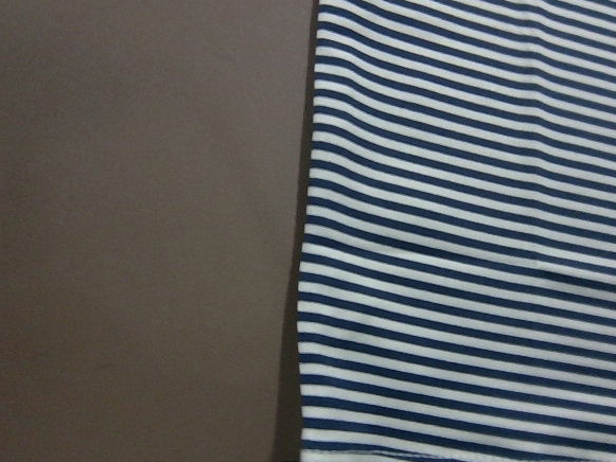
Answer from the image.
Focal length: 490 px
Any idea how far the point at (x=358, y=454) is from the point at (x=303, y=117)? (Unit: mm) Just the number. 116
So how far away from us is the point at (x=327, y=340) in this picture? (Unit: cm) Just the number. 16.6
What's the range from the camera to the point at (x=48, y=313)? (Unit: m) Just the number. 0.153
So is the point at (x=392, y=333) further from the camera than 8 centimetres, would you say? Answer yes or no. yes
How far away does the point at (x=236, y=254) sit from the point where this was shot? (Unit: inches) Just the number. 6.5
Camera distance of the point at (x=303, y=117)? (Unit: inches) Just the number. 6.9
